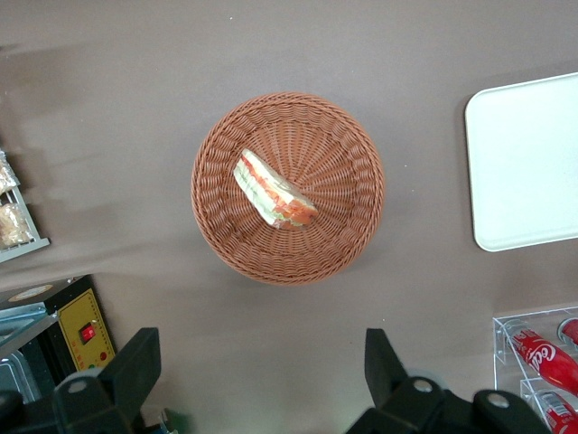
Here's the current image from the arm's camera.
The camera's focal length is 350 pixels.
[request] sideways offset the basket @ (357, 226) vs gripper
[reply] right: 0.119 metres
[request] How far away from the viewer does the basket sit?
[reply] 0.561 metres
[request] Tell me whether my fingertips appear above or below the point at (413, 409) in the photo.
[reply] above
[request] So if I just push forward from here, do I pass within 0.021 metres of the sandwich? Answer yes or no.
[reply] no
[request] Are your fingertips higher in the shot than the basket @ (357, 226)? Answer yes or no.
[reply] no
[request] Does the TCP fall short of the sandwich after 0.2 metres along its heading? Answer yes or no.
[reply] yes
